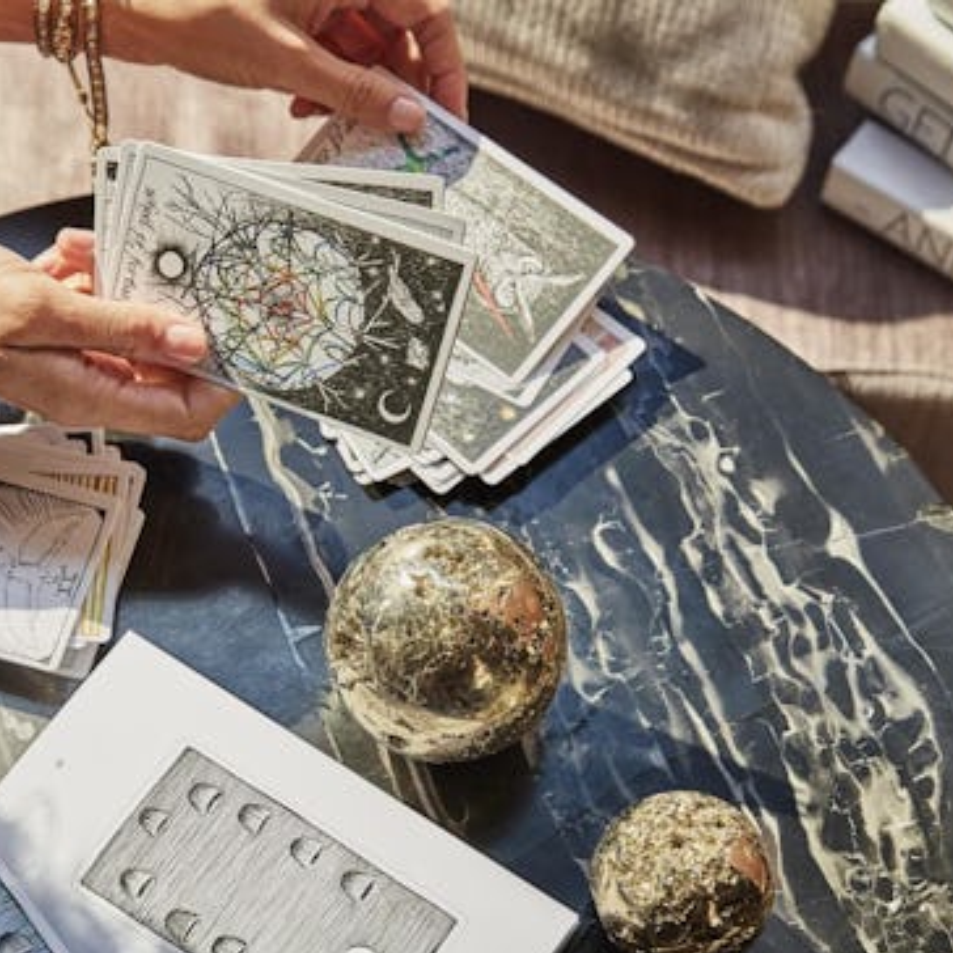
what's the real distance the card with sun and star illustration at pixel 291,284 to the small gold sphere at pixel 682,881
In inches, please. Number only.
9.6
Roughly how long would you say the card with sun and star illustration at pixel 291,284 is (inches)? Number only.
5.1
Find the distance between the small gold sphere at pixel 682,881 and the camera. In inches, please. Number only.
34.4
Tell me how wide the card with sun and star illustration at pixel 291,284 is. In inches, please. Number only.
3.0
